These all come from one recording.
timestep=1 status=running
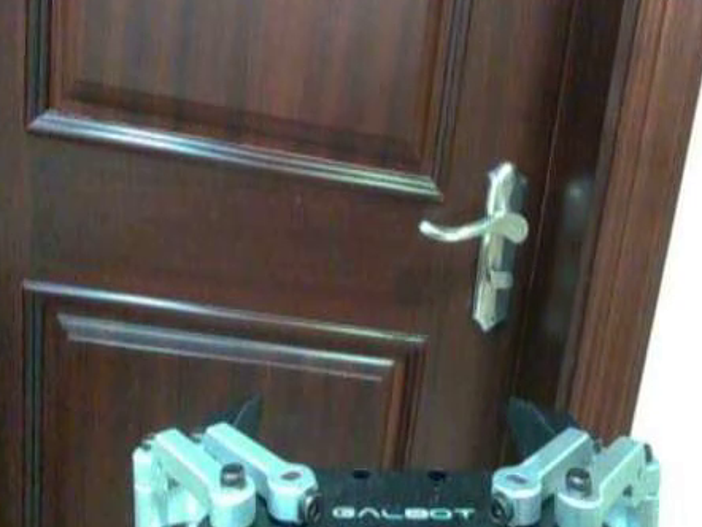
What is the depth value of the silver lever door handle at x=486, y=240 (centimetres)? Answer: around 55.9 cm
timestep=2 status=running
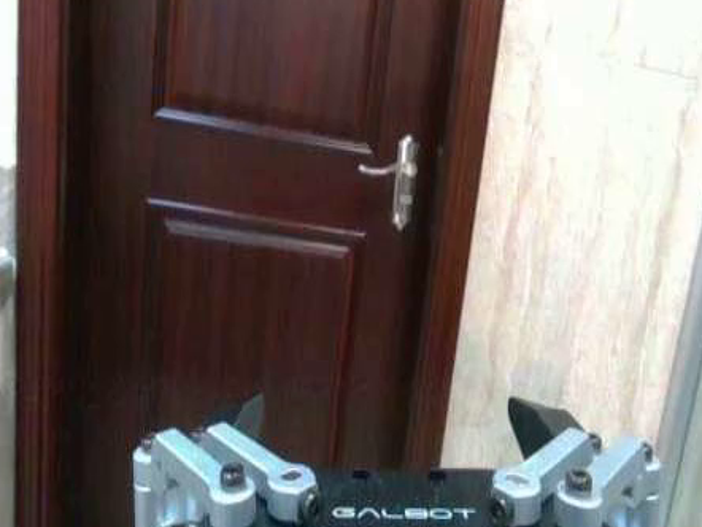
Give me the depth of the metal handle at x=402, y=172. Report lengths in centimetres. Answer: around 103.5 cm
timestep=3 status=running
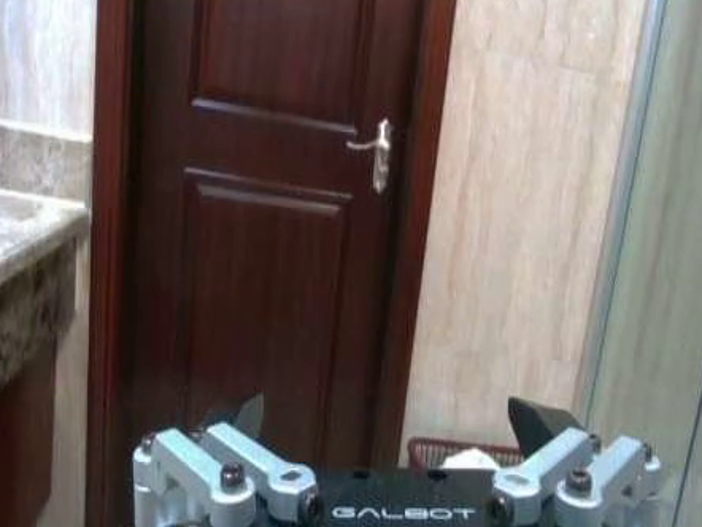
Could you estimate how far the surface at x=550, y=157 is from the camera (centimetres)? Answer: around 132.8 cm
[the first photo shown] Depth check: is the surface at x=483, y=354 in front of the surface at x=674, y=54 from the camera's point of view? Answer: no
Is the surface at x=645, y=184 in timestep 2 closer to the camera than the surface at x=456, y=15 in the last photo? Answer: yes
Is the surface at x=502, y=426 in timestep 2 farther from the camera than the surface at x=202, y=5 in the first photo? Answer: yes
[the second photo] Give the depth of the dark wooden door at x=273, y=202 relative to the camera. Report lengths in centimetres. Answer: around 103.7 cm
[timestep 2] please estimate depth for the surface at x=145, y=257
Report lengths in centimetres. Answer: around 102.9 cm
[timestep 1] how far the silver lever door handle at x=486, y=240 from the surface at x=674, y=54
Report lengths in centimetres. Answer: around 21.7 cm
